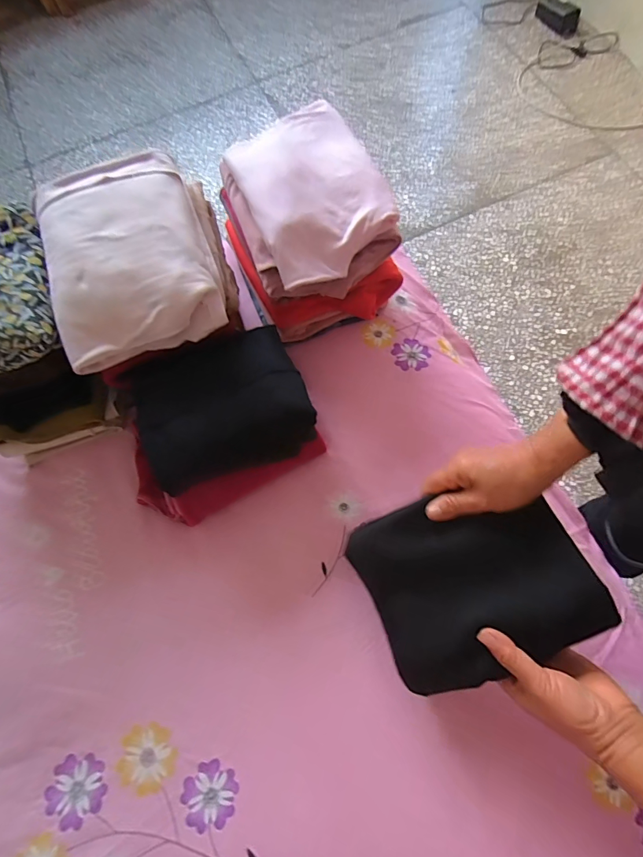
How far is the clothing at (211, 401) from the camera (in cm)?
50.2
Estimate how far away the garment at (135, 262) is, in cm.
49.1
